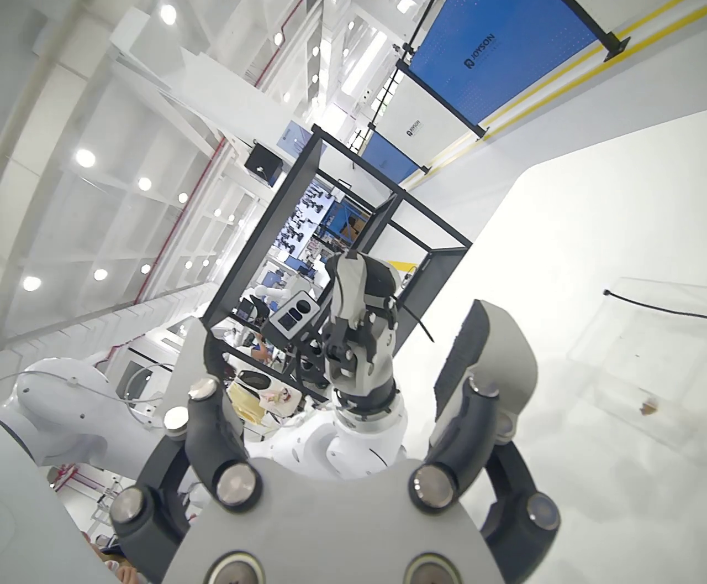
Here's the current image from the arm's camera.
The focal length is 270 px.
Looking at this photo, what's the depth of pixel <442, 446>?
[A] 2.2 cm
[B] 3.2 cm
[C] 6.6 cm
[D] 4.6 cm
C

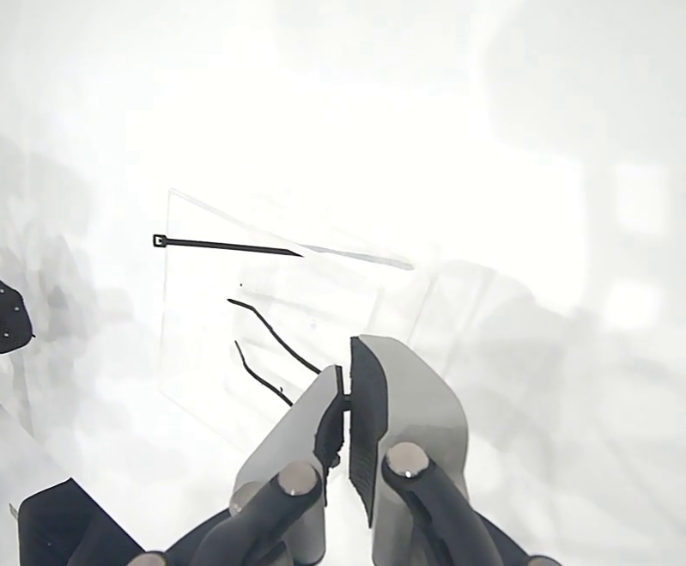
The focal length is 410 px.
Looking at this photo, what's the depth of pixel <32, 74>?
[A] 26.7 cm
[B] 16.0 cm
A

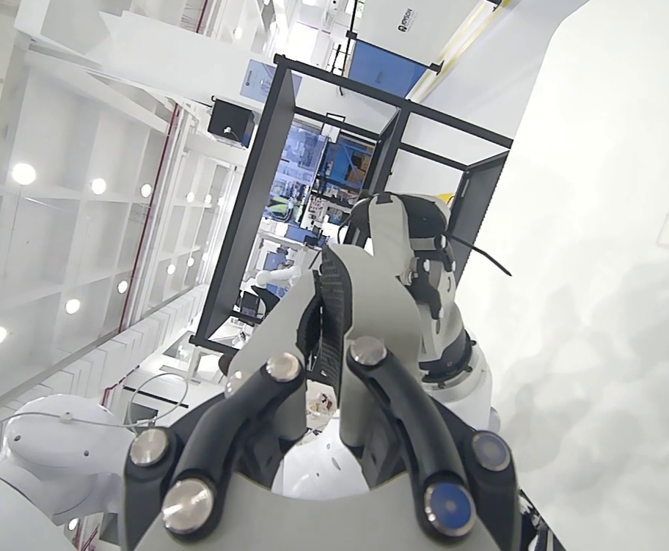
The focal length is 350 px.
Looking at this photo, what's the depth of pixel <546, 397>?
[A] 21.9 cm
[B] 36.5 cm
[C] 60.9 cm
B

